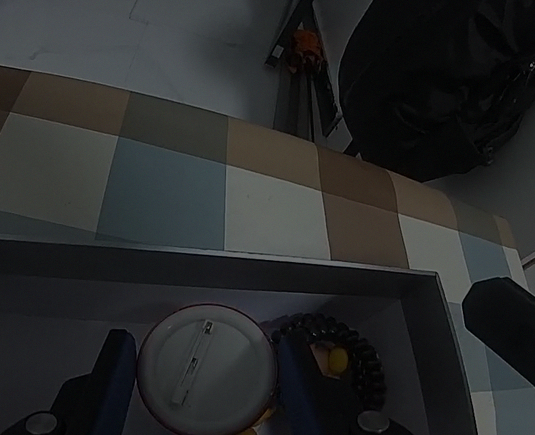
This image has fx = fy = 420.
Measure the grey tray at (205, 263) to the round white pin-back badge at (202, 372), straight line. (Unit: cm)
3.5
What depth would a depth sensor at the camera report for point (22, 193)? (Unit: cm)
17.3
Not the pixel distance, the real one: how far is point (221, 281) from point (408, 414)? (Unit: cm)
10.7
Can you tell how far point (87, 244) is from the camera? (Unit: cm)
11.1
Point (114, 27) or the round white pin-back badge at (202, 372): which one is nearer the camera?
round white pin-back badge at (202, 372)
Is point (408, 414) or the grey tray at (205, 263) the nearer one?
grey tray at (205, 263)
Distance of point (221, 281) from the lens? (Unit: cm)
14.5
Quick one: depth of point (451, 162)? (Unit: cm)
47.2
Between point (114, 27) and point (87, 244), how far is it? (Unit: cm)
101.0
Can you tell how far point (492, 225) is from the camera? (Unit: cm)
34.0
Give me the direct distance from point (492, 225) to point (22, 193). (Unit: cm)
36.0
